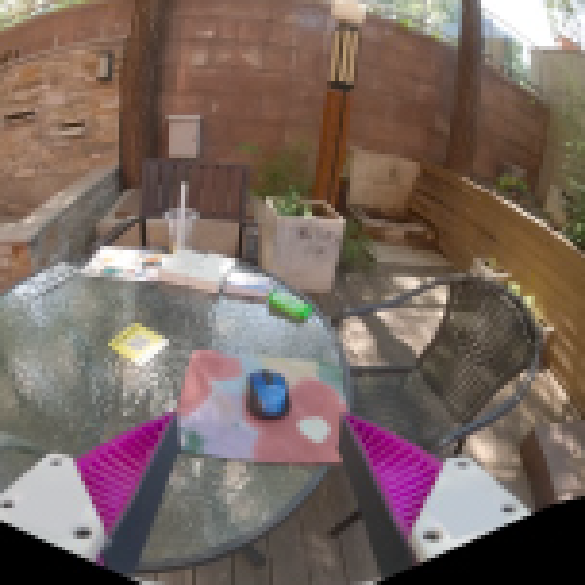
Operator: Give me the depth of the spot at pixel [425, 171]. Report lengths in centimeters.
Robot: approx. 341.3 centimeters
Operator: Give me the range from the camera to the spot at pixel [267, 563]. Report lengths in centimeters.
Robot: approx. 80.6 centimeters
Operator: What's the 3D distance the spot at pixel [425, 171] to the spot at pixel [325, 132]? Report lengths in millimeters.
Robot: approx. 1749 millimeters
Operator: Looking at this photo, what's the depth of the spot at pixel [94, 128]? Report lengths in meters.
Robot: approx. 2.649 meters
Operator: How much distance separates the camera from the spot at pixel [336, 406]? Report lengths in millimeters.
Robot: approx. 506 millimeters
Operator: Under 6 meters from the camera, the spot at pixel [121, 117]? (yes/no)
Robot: yes
